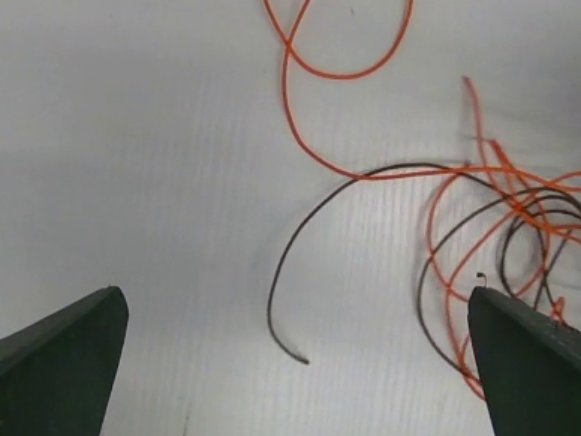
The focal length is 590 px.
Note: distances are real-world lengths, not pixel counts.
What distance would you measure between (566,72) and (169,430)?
26.7cm

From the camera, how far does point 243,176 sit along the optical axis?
28.0 centimetres

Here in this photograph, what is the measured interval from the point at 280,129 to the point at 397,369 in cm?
13.4

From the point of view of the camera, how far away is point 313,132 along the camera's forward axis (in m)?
0.280

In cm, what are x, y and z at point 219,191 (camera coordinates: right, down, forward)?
(-3.6, -1.2, 28.0)

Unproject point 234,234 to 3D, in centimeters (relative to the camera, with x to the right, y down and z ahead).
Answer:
(-2.9, 0.8, 28.3)

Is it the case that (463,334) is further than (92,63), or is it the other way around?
(463,334)

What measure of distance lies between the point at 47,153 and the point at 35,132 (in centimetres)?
1.1

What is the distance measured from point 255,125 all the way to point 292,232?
0.179 feet

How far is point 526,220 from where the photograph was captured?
0.958 feet

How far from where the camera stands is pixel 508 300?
12.6 centimetres

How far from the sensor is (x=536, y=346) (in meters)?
0.105

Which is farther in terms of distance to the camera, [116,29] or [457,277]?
[457,277]

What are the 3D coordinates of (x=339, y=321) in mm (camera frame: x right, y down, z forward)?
(22, 52, 291)

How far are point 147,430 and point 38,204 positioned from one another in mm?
125

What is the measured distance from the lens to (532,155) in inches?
11.37

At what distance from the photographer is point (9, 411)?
90 mm

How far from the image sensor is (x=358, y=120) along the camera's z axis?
28.1cm

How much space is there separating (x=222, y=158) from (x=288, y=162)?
31 mm

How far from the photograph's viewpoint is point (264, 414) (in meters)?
0.294
